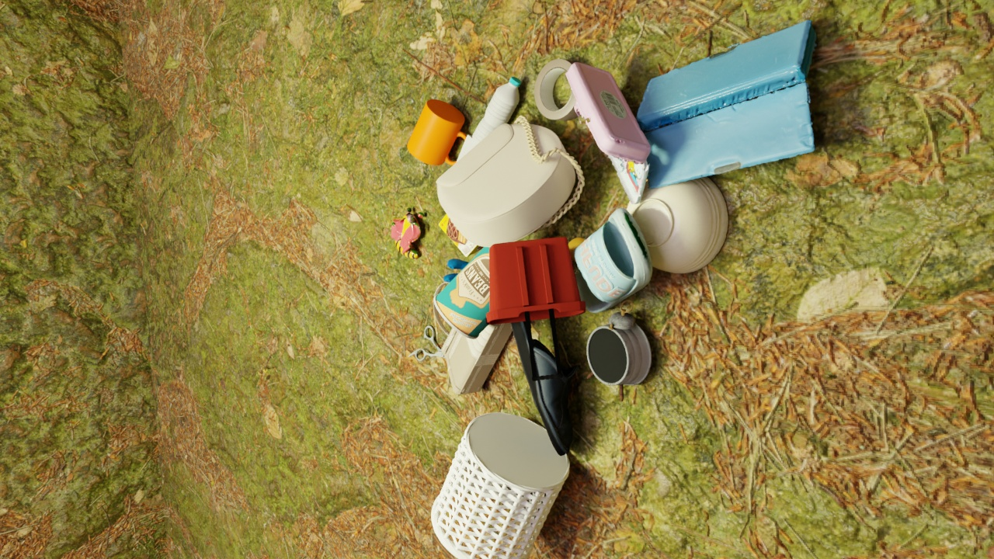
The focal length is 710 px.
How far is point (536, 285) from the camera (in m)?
0.985
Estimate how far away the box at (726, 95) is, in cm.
90.9
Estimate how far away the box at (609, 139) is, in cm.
100.4
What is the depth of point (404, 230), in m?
1.430
